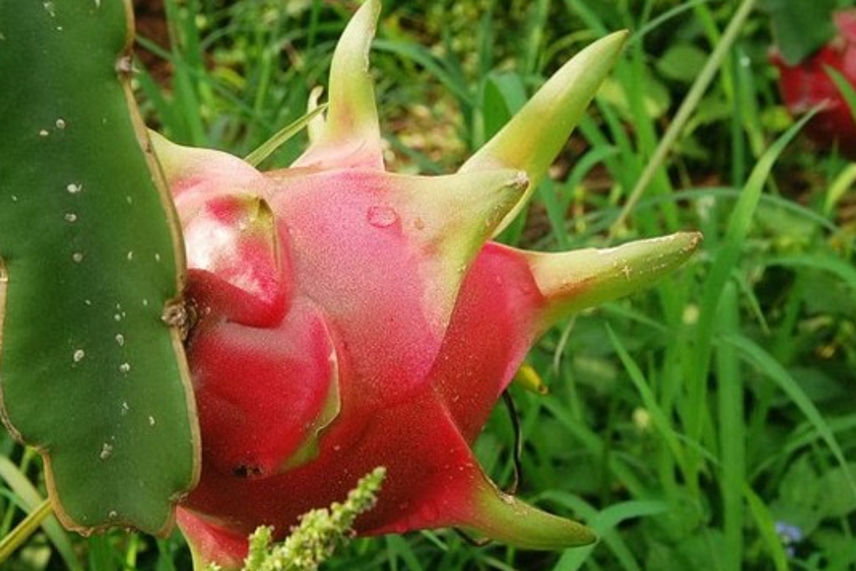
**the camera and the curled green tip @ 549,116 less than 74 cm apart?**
Yep

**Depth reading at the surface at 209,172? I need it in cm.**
49.9

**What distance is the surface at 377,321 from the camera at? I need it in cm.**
47.7

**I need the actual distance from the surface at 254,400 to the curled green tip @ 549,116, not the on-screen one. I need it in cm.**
10.1

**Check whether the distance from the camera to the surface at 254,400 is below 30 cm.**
Nope

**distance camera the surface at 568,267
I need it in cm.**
51.5

